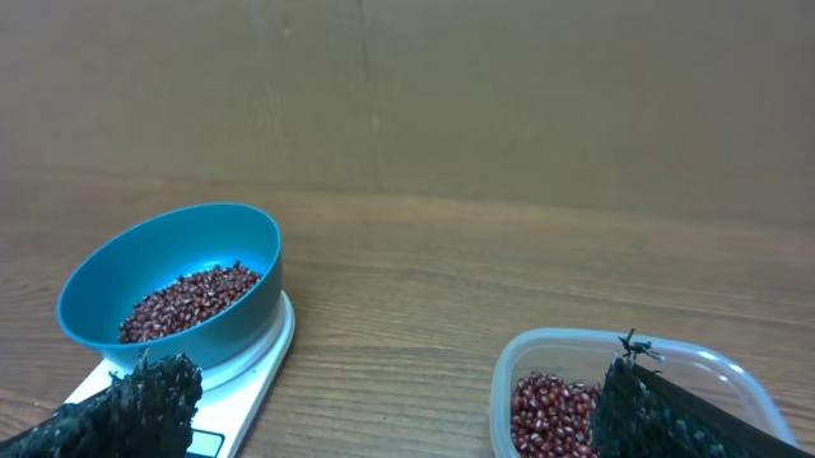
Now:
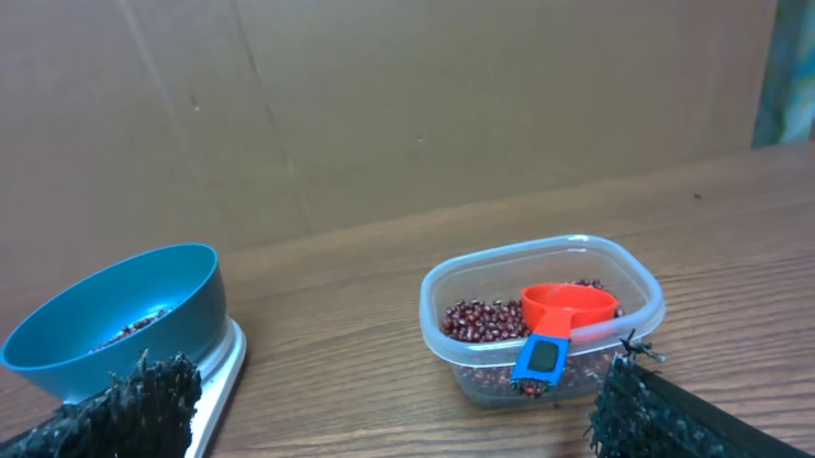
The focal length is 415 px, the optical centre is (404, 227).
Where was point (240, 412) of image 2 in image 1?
[276, 411]
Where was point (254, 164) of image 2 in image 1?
[336, 108]
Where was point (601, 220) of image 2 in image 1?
[720, 286]
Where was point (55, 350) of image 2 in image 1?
[110, 295]
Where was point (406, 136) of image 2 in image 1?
[515, 118]
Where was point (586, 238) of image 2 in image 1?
[719, 361]
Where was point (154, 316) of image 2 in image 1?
[210, 271]
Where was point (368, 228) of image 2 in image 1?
[443, 205]
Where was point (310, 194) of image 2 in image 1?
[389, 153]
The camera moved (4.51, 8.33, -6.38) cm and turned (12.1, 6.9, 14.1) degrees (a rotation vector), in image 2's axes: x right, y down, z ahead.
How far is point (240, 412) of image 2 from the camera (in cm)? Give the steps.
In image 1: (276, 411)
Lens distortion: small
Corrected for the turn = (276, 411) rotated by (-12.1, -6.9, -14.1) degrees = (267, 579)
Disparity in y = 579 - 412 = 167 px
Pixels from centre = 579 - 227 = 352 px
Depth = (focal length * move down - pixels from centre * move ahead) / disparity = (415 * 8.33 - 352 * (-6.38)) / 167 = (3456.95 - (-2245.76)) / 167 = 5702.71 / 167 = 34.1 cm
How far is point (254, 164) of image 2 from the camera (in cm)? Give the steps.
In image 1: (336, 108)
Lens distortion: small
Corrected for the turn = (336, 108) rotated by (-12.1, -6.9, -14.1) degrees = (270, 222)
Disparity in y = 222 - 164 = 58 px
Pixels from centre = 222 - 227 = -5 px
Depth = (focal length * move down - pixels from centre * move ahead) / disparity = (415 * 8.33 - (-5) * (-6.38)) / 58 = (3456.95 - 31.9) / 58 = 3425.05 / 58 = 59.1 cm
